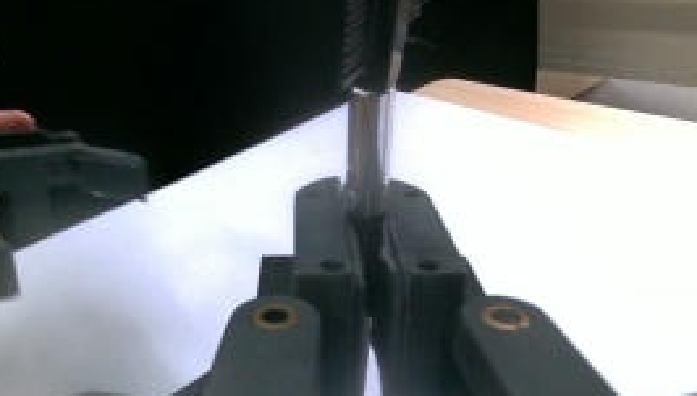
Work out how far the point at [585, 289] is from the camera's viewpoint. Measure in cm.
32.0 cm.
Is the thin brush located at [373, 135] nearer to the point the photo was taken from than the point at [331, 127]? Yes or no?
Yes.
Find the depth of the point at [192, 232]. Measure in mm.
463 mm.
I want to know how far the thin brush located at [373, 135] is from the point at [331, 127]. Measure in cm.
51.8 cm.
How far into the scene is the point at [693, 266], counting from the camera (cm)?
32.0 cm.
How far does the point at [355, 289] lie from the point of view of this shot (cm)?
7.9 cm.
